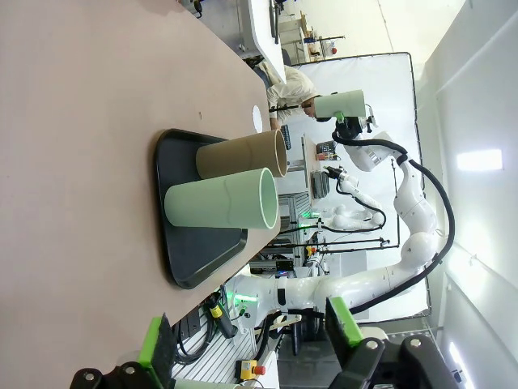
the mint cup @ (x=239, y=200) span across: 7 cm
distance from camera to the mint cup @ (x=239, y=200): 38 cm
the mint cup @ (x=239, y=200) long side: 17 cm
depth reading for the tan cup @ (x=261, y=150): 48 cm
